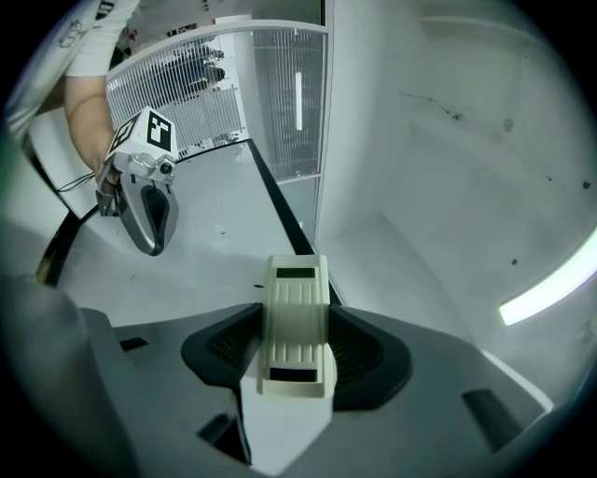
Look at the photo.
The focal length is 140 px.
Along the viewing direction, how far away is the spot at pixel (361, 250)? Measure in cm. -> 228.4 cm
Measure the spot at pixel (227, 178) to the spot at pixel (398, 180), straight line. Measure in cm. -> 243.5 cm
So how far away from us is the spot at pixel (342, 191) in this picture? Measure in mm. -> 1736 mm
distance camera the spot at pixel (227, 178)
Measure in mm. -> 271 mm
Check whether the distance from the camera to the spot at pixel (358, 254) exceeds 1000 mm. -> Yes
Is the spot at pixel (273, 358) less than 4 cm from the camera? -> No
